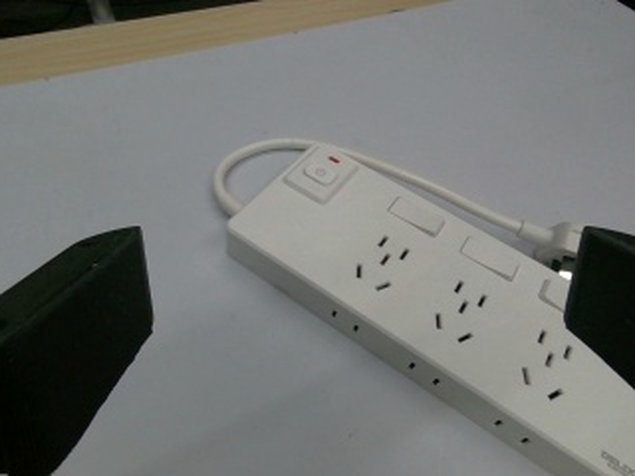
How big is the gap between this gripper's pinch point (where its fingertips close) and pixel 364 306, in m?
0.093

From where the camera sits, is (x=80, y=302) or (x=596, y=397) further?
(x=596, y=397)

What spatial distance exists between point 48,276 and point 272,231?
0.154 meters

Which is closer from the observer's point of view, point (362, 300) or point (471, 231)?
point (362, 300)

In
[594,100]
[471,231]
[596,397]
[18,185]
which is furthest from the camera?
[594,100]

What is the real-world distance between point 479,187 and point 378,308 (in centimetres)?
13.3

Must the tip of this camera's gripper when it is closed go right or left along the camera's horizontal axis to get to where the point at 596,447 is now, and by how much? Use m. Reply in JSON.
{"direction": "right", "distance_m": 0.103}

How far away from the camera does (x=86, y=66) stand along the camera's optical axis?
0.337 m

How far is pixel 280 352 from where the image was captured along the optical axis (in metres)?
0.211

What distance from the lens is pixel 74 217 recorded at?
0.807 ft

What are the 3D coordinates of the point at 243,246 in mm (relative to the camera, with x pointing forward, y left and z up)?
(224, 38, -5)

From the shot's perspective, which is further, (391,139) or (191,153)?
(391,139)

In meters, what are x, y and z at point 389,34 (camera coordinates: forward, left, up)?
(0.388, -0.066, 0.185)

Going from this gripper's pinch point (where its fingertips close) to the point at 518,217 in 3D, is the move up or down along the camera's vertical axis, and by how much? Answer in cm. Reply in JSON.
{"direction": "up", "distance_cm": 2.1}

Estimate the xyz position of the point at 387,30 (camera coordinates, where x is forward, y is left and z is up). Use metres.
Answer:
(0.393, -0.065, 0.190)

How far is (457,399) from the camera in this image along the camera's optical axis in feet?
0.640

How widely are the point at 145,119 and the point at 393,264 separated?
19.7 centimetres

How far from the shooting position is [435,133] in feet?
1.028

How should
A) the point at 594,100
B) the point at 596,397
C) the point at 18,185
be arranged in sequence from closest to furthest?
the point at 596,397 < the point at 18,185 < the point at 594,100

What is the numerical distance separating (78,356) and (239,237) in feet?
0.502

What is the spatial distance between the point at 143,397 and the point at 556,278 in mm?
209

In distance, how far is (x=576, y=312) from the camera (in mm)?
89

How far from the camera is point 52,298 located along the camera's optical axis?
6.5cm

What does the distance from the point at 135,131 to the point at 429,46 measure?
10.29 inches

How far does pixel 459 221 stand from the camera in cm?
23.6

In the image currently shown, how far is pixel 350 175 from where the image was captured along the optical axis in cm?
24.8

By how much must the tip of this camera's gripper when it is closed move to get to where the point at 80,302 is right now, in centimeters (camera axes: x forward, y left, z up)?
(-4.4, 5.0, -0.3)
